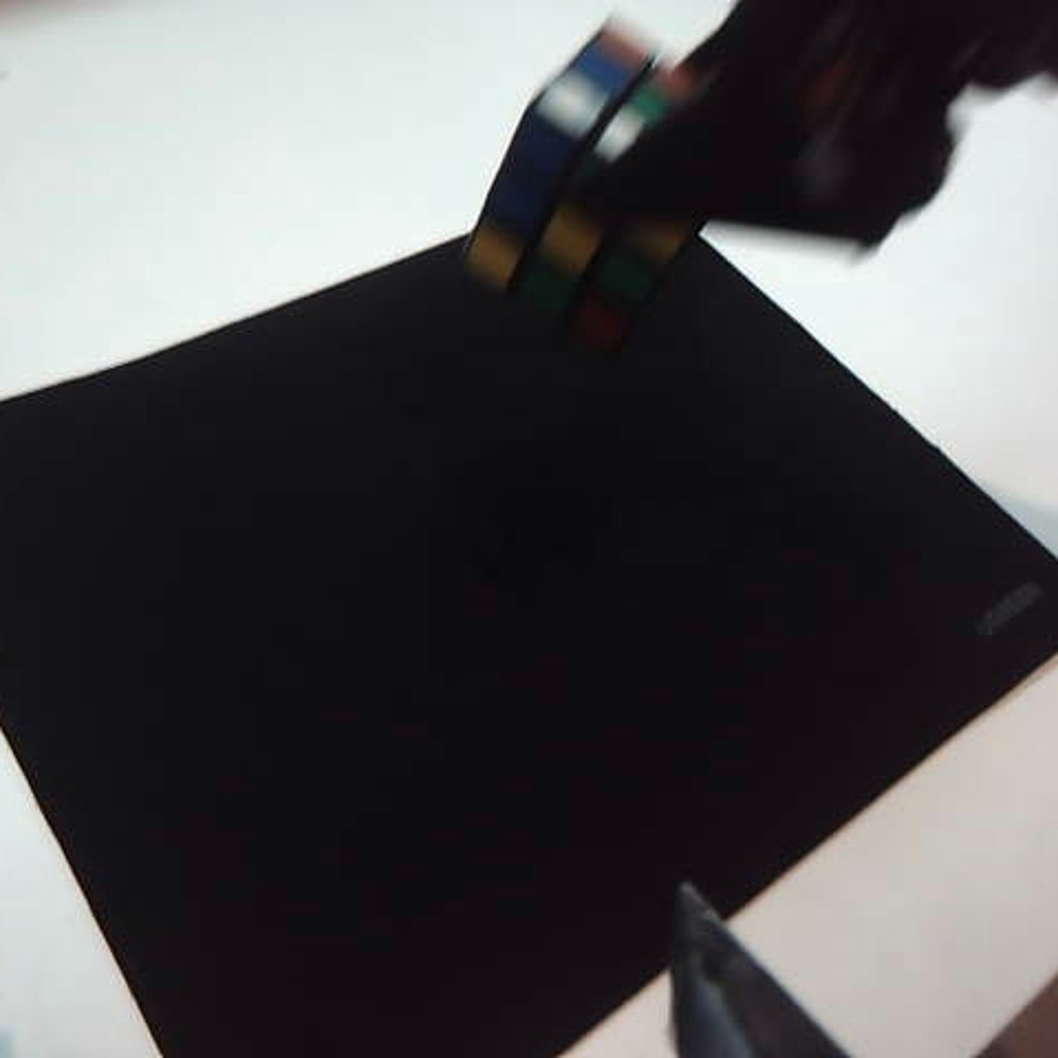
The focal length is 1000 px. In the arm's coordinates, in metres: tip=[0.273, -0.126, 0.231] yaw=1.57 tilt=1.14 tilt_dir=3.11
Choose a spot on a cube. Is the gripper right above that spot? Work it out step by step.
Cube: at (569, 197)
Going straight down, the gripper lands: below the image
Error right in the image ≈ 0.055 m
Error up in the image ≈ 0.212 m
Image right, in the arm's axes = (cos(yaw), sin(yaw)) = (cos(1.57), sin(1.57)) = (0.001, 1.000)
Image up, in the arm's axes = (-sin(yaw), cos(yaw)) = (-1.000, 0.001)
Move = error right × image right + error up × image up = 0.055 × (0.001, 1.000) + 0.212 × (-1.000, 0.001) = (-0.212, 0.055) m
Goal = tip + move = (0.273, -0.126) + (-0.212, 0.055) = (0.061, -0.071) m
Length of the move = √((-0.212)² + 0.055²) = 0.219 m
Lined up (within 0.02 m)? 0.219 ≥ 0.02, so no
